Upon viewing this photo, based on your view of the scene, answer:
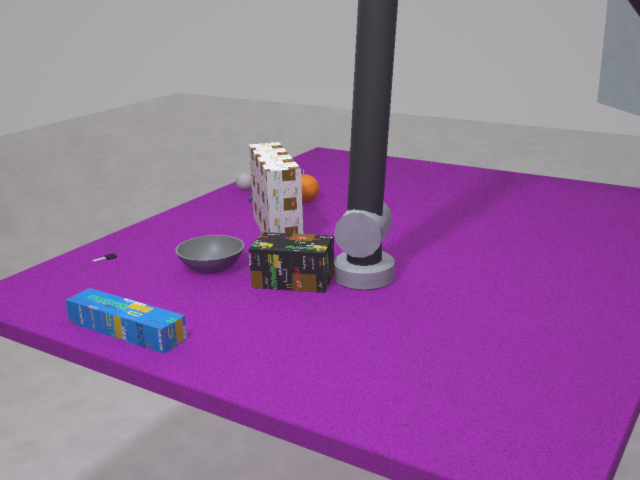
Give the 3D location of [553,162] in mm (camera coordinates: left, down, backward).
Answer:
(-1454, -482, -4714)

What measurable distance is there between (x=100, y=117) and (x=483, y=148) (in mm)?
3272

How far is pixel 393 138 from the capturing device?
5.419 meters

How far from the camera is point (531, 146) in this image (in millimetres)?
5095

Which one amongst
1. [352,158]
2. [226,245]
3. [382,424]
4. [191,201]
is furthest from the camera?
[191,201]

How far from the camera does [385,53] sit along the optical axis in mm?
1077

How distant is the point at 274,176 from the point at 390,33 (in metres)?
0.347

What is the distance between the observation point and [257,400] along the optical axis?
0.913 m

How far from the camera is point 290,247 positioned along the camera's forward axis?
1.190 m

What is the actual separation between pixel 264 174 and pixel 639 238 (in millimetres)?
684

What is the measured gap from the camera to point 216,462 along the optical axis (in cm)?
205.0

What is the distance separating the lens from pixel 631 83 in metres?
5.917

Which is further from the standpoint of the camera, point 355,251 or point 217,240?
point 217,240

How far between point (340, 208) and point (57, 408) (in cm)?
126.8

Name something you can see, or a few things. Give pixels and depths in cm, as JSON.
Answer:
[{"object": "bowl", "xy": [210, 251], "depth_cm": 133.1}]

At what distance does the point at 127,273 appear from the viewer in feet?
4.218

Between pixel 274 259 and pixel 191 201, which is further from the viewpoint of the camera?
pixel 191 201

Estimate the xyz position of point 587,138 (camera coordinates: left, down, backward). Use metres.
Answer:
(-1.856, -0.704, -5.255)
